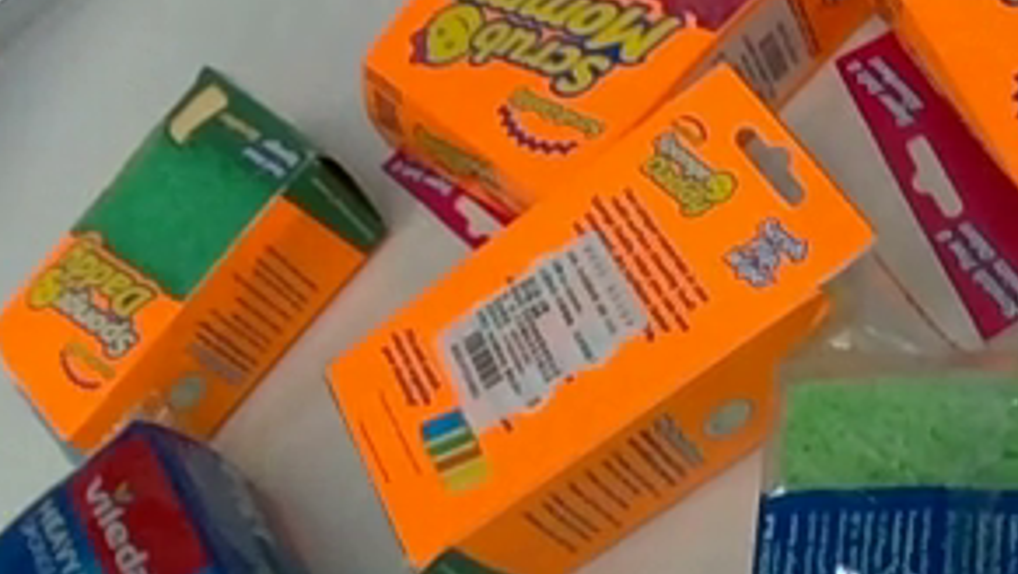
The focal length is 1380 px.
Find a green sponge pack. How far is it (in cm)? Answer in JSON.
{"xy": [974, 516], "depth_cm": 24.9}
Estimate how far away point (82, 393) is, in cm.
42.1
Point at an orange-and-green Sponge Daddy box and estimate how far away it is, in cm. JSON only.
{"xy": [575, 376], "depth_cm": 32.9}
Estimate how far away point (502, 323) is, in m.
0.347
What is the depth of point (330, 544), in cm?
40.9
